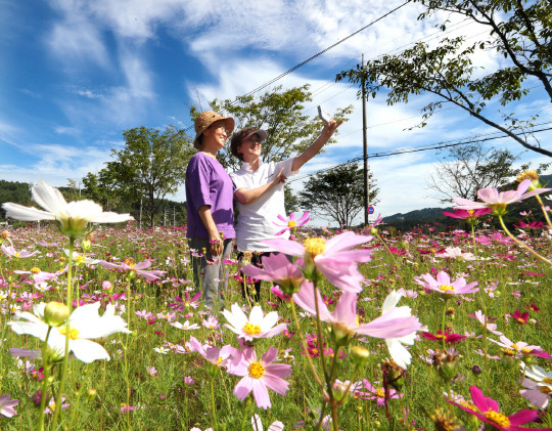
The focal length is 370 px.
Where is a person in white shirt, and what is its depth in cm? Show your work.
Location: (263, 189)
Edges: (244, 294), (267, 134)
Size in pixels = √((267 − 244)² + (294 − 134)²) = 162 px
Real size ≈ 131.0 cm
Distance from the camera = focal length × real size / size in pixels = 370 × 131.0 / 162 = 299.2 cm
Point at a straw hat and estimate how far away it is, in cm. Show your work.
Location: (209, 121)
Edges: (195, 128), (232, 118)
Size in pixels = √((232 − 195)² + (128 − 118)²) = 38 px
Real size ≈ 30.4 cm
Distance from the camera = focal length × real size / size in pixels = 370 × 30.4 / 38 = 296.0 cm
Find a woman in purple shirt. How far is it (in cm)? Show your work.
Location: (209, 205)
Edges: (209, 305), (211, 111)
Size in pixels = √((211 − 209)² + (305 − 111)²) = 194 px
Real size ≈ 147.4 cm
Distance from the camera = focal length × real size / size in pixels = 370 × 147.4 / 194 = 281.1 cm
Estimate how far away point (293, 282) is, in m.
0.89
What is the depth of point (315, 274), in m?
0.84
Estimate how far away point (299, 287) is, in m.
0.90
